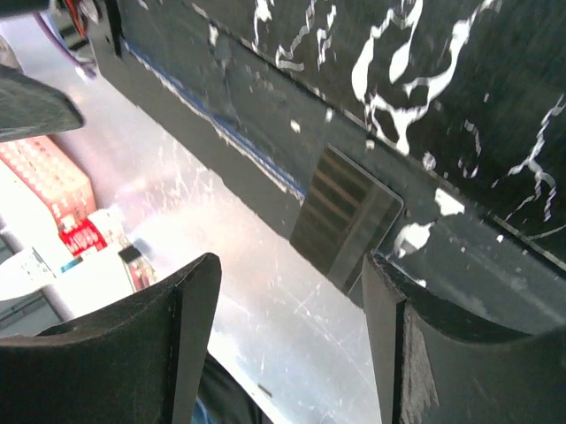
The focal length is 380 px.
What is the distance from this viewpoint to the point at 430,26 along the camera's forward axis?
0.437ft

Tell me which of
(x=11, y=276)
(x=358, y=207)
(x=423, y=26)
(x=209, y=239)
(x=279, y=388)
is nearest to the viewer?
(x=423, y=26)

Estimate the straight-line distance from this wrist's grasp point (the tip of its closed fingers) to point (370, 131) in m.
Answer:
0.076

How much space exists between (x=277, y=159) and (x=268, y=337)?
0.249 m

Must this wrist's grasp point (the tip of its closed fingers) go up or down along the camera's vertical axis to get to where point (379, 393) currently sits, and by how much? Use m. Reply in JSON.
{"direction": "down", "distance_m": 0.036}

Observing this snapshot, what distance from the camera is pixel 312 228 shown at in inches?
9.64

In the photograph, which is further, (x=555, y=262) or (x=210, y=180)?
(x=210, y=180)

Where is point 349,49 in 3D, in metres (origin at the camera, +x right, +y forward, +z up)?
(0.029, 0.163, 0.070)

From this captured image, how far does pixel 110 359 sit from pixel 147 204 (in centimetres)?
46.0

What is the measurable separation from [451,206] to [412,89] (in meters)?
0.054

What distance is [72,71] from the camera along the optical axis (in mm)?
447

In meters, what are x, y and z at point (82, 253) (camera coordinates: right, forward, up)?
(-0.325, 0.644, -0.067)

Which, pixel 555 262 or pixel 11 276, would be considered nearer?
pixel 555 262

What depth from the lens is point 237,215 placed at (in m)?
0.321

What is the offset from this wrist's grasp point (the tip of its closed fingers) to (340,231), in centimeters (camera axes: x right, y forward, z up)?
(3.2, 7.8, 0.7)

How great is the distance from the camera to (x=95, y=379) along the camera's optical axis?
0.205 ft

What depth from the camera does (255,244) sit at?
12.77 inches

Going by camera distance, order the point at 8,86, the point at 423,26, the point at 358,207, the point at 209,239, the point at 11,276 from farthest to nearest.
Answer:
the point at 11,276
the point at 209,239
the point at 358,207
the point at 423,26
the point at 8,86

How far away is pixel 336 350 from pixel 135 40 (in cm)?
29.4

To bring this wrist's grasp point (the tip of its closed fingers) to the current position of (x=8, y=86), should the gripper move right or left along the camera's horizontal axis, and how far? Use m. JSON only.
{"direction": "left", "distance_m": 0.074}

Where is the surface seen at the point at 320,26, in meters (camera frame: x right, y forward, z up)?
(0.017, 0.168, 0.082)

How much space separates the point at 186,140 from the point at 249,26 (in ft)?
0.459

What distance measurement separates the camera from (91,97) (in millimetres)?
445

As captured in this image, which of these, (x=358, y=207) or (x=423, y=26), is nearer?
(x=423, y=26)

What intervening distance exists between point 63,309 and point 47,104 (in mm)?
2364

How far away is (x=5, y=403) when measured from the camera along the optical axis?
0.162ft

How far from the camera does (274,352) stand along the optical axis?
434 mm
